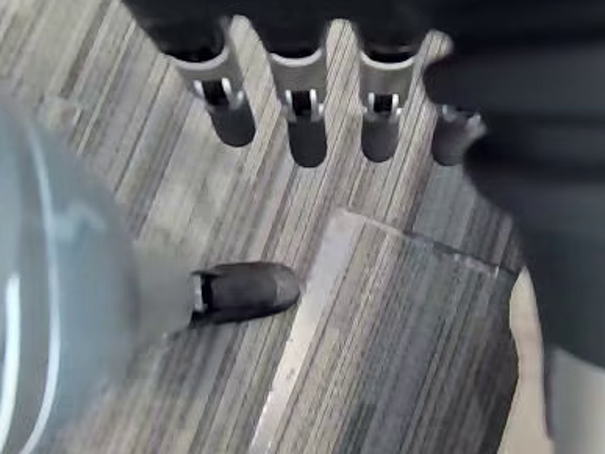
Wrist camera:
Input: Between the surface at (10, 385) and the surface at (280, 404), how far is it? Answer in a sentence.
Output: From the surface at (280, 404) to the surface at (10, 385) it is 0.41m.
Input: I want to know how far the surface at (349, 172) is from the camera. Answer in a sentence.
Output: The depth of the surface at (349, 172) is 0.55m.
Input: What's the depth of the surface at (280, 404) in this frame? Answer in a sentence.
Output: The distance from the camera to the surface at (280, 404) is 0.54m.
